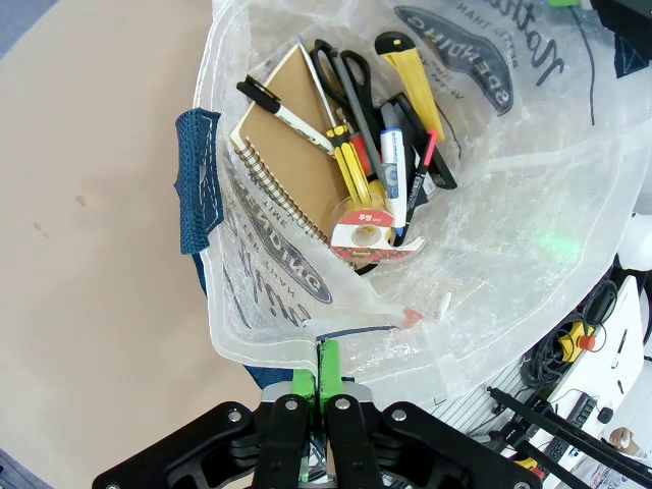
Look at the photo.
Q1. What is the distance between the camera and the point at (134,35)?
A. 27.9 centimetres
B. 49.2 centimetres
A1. A

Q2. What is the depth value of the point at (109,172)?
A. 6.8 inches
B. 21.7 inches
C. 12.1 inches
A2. C

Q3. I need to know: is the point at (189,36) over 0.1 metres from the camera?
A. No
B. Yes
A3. B

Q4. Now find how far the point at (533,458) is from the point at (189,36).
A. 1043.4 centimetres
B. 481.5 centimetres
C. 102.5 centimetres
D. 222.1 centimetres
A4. C

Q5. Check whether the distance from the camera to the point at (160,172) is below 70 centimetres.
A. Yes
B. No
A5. A

